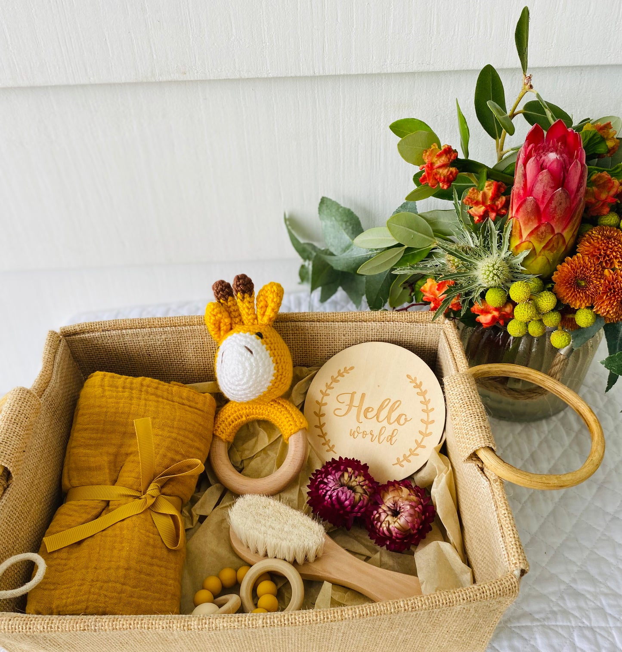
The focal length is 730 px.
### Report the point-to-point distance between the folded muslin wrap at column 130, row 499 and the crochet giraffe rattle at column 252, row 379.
11.5 cm.

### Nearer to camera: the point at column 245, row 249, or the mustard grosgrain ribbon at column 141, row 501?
The mustard grosgrain ribbon at column 141, row 501.

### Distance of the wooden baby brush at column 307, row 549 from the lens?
48.1 cm.

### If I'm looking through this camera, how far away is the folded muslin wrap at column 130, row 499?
49.5 cm.

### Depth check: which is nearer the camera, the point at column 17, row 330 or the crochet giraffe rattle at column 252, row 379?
The crochet giraffe rattle at column 252, row 379.

